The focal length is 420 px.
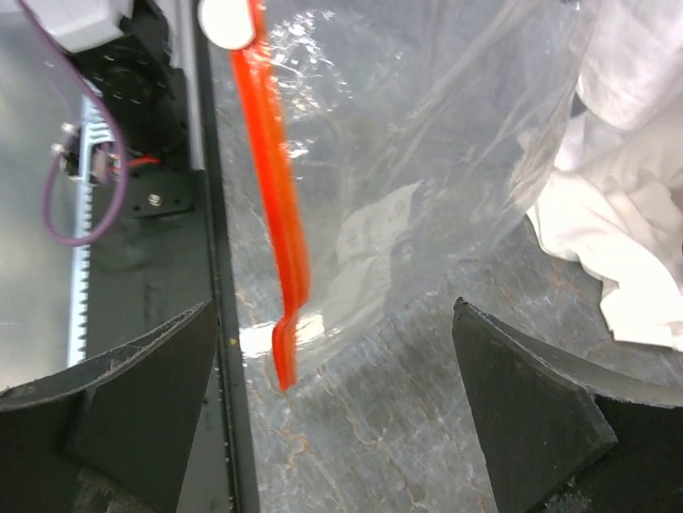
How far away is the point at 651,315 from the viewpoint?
35.6 cm

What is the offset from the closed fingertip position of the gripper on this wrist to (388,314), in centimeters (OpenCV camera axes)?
(4.7, 3.1, 22.9)

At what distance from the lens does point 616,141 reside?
0.35 meters

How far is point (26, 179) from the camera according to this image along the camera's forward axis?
435mm

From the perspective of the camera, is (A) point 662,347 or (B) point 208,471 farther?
(A) point 662,347

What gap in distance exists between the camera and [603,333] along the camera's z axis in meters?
0.37

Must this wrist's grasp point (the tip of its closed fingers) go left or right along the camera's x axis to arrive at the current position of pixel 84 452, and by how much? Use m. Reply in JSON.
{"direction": "left", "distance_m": 0.043}

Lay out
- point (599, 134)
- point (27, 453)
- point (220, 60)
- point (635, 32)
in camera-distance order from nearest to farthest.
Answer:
point (27, 453)
point (635, 32)
point (599, 134)
point (220, 60)

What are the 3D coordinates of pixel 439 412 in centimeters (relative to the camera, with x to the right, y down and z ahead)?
(8.2, 12.8, 34.4)

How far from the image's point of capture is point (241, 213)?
42.1 cm

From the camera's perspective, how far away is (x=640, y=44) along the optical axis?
23.2cm

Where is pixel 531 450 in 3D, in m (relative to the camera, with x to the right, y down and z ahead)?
(0.042, 0.042, 0.090)

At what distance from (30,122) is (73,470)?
0.54m

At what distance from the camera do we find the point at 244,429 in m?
0.34

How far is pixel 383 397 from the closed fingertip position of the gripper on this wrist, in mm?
225

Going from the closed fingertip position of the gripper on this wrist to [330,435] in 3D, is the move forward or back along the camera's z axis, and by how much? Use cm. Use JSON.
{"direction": "forward", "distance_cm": 18.7}

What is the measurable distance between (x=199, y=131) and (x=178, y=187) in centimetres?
8.2

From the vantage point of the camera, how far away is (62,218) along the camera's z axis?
1.368 ft

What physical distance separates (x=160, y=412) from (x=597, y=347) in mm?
381

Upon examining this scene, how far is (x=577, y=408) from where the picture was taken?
0.238 feet

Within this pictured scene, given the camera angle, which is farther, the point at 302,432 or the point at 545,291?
the point at 545,291

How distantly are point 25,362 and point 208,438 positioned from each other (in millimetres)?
176

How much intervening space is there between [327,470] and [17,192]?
41.3 cm

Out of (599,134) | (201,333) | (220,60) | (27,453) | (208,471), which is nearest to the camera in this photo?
(27,453)

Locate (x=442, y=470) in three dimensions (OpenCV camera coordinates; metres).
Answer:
(0.081, 0.168, 0.326)

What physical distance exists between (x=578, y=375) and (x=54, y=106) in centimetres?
58.2

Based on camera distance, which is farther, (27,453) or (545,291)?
(545,291)
